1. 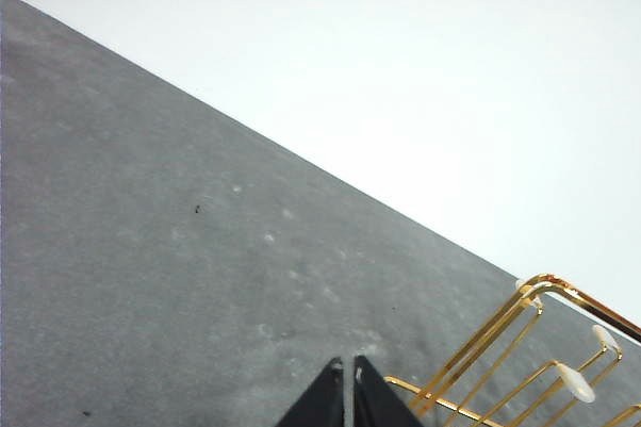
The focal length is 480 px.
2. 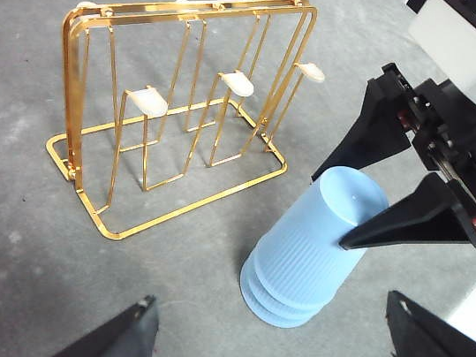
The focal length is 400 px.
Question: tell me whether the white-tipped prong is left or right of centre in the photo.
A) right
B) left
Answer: A

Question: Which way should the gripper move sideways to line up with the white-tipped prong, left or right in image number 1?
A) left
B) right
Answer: B

